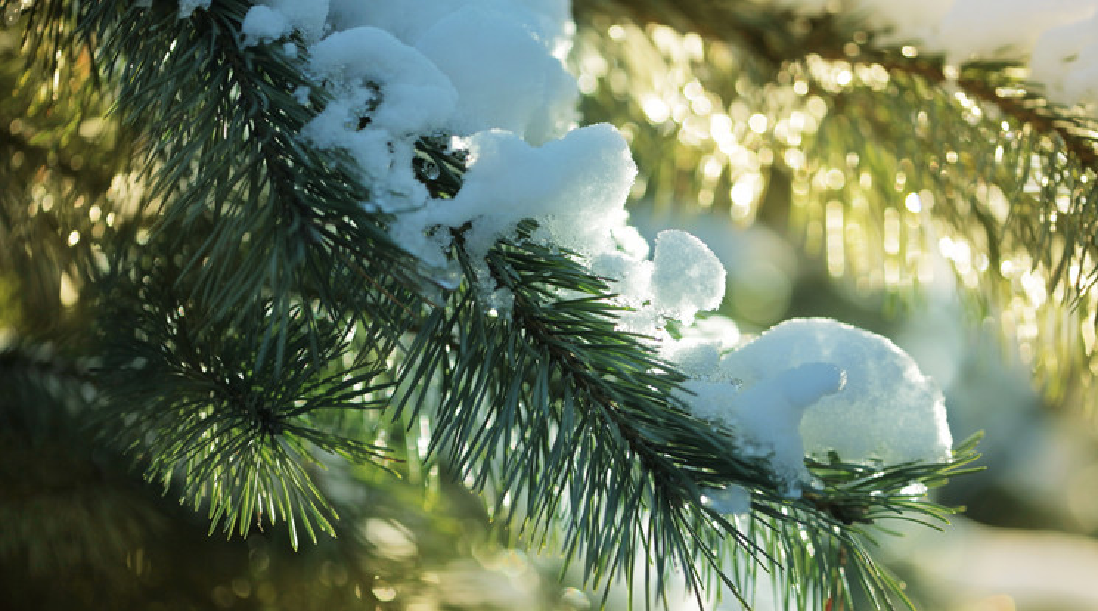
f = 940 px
Operator: Depth check: is pixel (1097, 112) in front of the snow clump at (819, 399) from the camera's point of view? Write 1 for yes and 0 for no.
Robot: 0
Operator: Guess how far the pine branch at (629, 446) is from the lens.
Robot: 309 millimetres.
Operator: What depth would a depth sensor at the camera report for pixel (585, 436)?
Robot: 307 millimetres.
Operator: Say whether pixel (300, 149) is located less than 100 millimetres from the camera that shot this. Write 1 for yes and 0 for no.
Robot: 0
Operator: What's the 3D distance the pine branch at (629, 446) to pixel (300, 149)?
Robot: 141 millimetres.
Operator: What is the depth value of pixel (501, 250)?
Robot: 304 millimetres.
